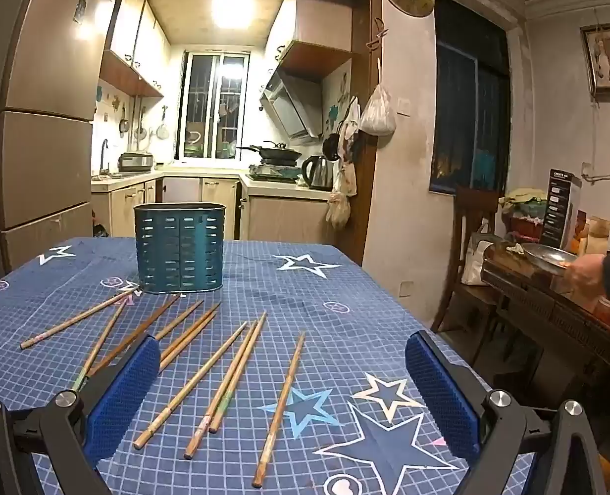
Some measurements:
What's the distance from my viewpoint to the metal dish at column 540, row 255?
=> Its depth is about 82 cm.
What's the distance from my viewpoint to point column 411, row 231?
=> Its depth is about 158 cm.
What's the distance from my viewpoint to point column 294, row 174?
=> Its depth is about 215 cm.
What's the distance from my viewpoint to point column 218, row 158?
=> Its depth is about 339 cm.
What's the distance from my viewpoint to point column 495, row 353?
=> Its depth is about 154 cm.
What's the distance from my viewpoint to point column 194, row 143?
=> Its depth is about 326 cm.
